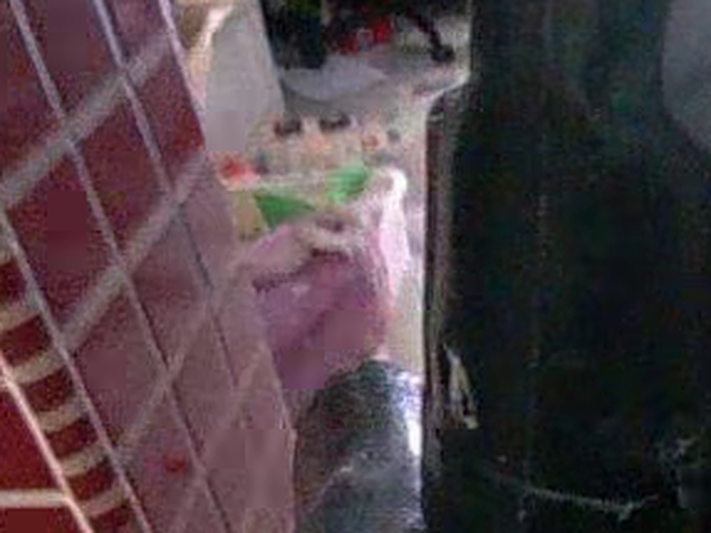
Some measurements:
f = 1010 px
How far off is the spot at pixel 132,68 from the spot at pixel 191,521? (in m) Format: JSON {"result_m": 0.171}
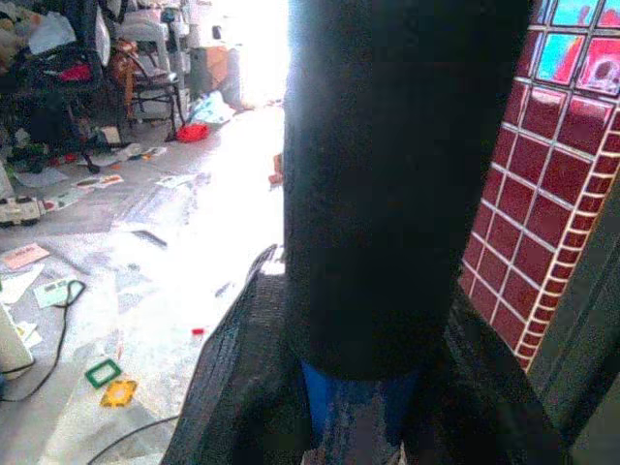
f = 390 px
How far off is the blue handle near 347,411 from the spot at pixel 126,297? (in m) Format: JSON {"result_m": 1.377}
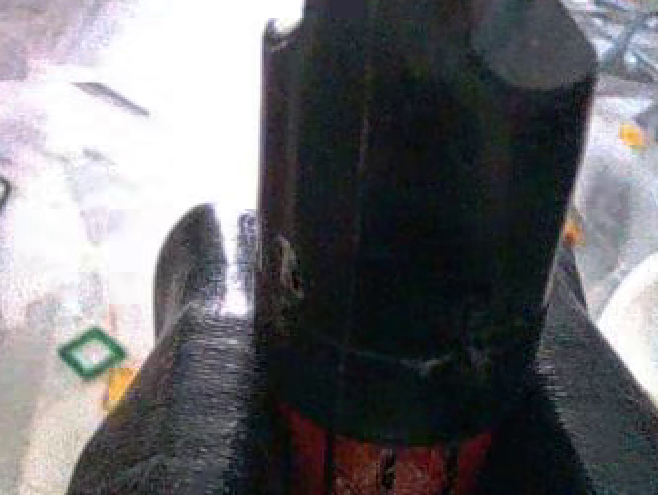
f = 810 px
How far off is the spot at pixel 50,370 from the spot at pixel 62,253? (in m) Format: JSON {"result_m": 0.236}
